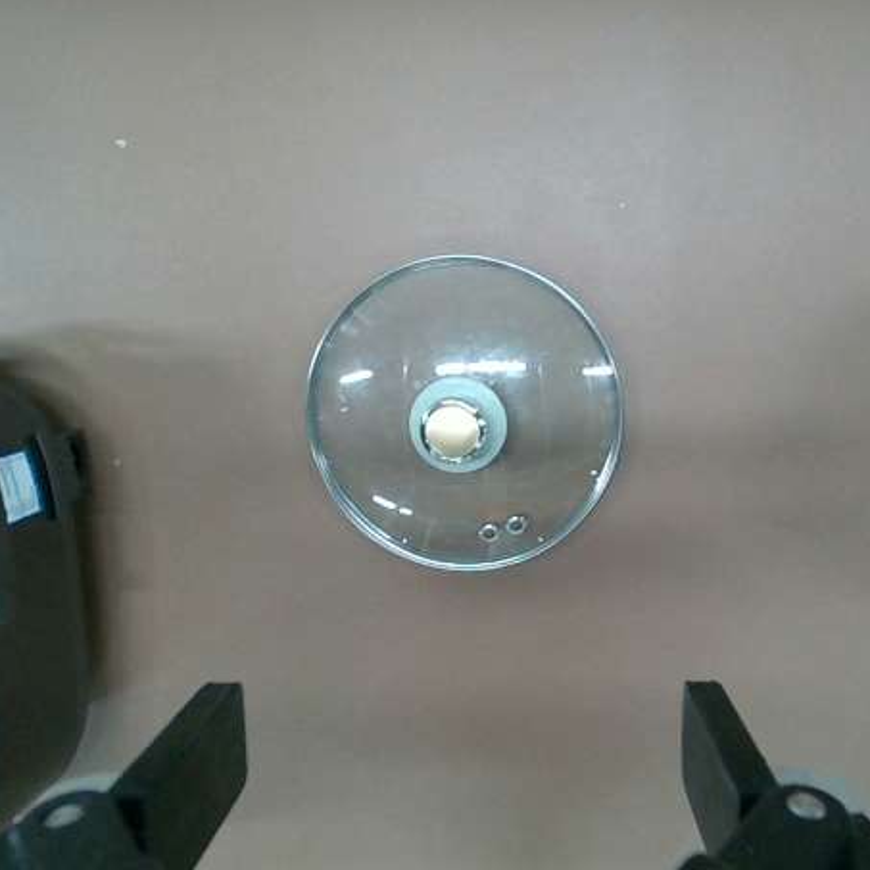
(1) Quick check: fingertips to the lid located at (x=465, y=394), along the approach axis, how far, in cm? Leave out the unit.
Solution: 36.7
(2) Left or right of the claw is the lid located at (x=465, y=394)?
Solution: left
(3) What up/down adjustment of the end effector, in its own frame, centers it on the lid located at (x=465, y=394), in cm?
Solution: 4.6 up
